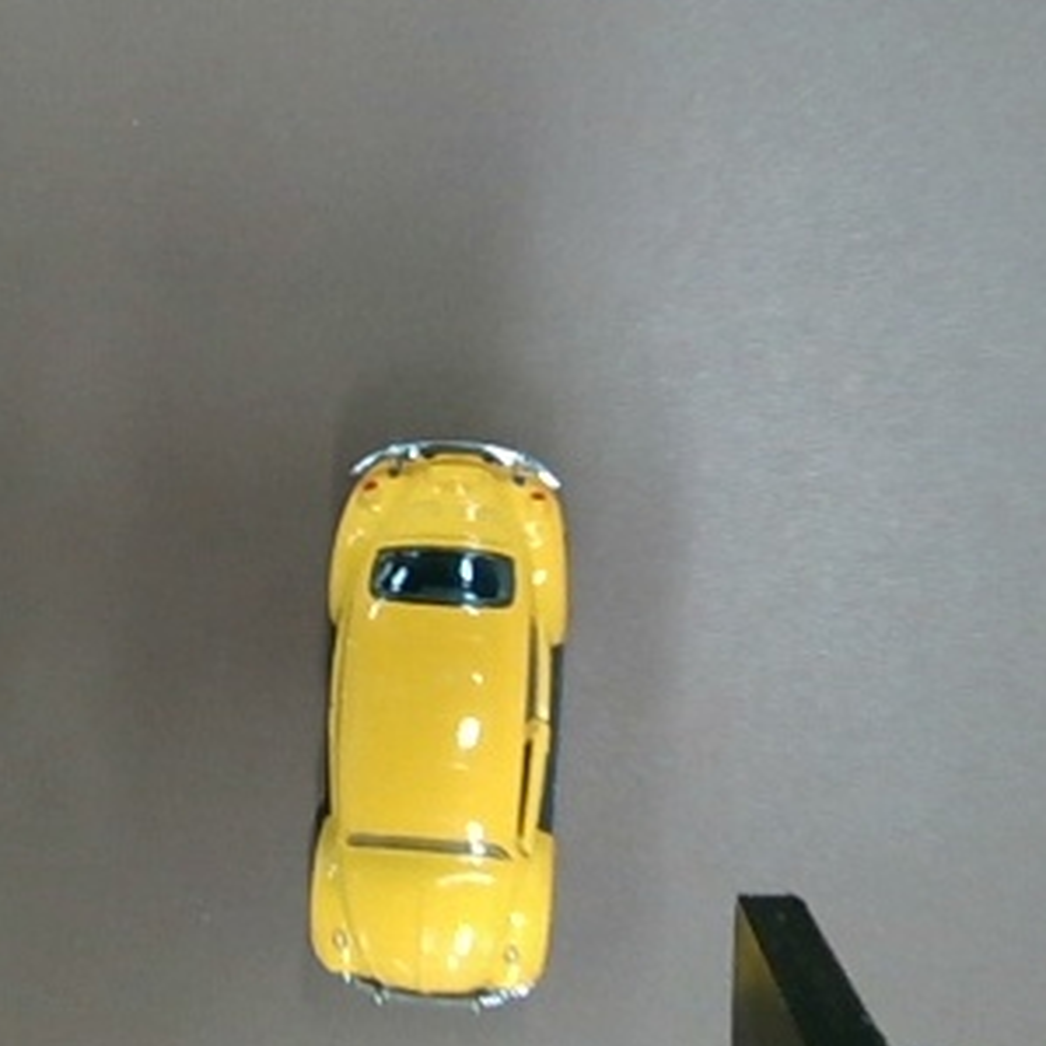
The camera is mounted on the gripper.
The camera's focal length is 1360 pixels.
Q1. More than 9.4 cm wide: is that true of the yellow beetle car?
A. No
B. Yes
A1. A

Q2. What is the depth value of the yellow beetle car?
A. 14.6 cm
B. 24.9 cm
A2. B

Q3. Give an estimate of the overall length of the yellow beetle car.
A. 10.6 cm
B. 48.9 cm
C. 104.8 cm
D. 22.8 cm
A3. A

